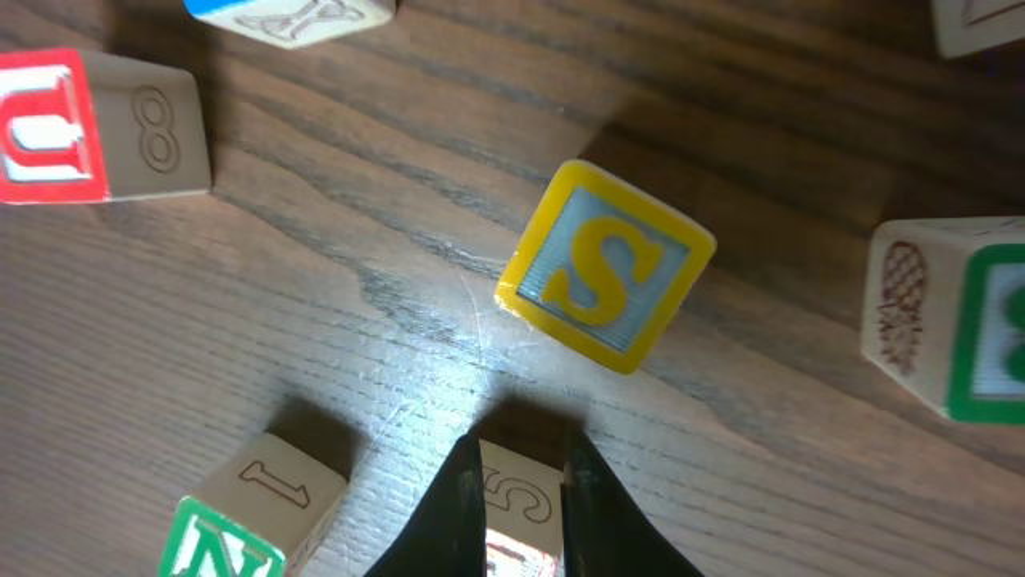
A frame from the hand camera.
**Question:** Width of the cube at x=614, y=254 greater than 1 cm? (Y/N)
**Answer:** Y

